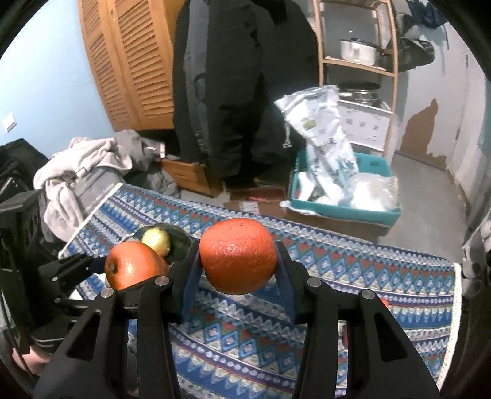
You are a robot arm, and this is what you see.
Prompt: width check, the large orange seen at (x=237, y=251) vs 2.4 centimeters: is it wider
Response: Yes

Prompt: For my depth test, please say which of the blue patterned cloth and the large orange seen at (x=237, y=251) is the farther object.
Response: The blue patterned cloth

